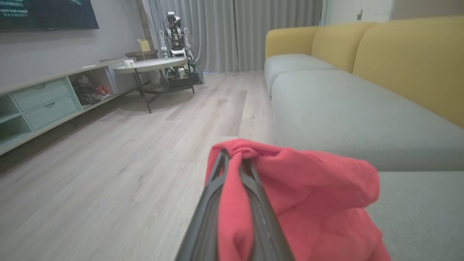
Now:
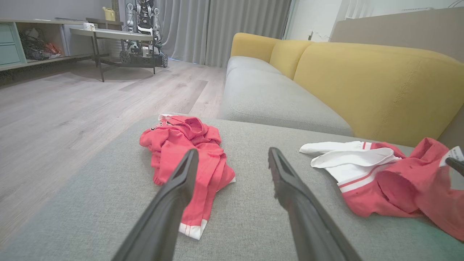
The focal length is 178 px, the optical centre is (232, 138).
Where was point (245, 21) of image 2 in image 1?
[274, 16]
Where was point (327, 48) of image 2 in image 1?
[403, 30]
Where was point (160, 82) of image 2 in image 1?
[201, 102]
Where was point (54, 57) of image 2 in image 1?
[105, 98]
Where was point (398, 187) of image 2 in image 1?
out of view
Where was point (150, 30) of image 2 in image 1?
[183, 51]
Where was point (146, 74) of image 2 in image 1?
[186, 95]
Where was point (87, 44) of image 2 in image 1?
[130, 79]
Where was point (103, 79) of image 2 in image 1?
[149, 111]
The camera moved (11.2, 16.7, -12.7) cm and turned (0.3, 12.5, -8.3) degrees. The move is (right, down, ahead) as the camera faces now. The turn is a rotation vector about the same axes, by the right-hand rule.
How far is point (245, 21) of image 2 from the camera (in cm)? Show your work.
In image 1: (274, 16)
Lens distortion: small
With the camera's turn undone = (274, 16) rotated by (-0.3, -12.5, 8.3) degrees = (251, 26)
Disparity in x = 251 - 245 = 6 px, too small to triangulate
Estimated depth ≈ 328.3 cm
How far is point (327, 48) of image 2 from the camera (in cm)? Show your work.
In image 1: (403, 30)
Lens distortion: too large to triangulate
Estimated depth ≈ 117.3 cm
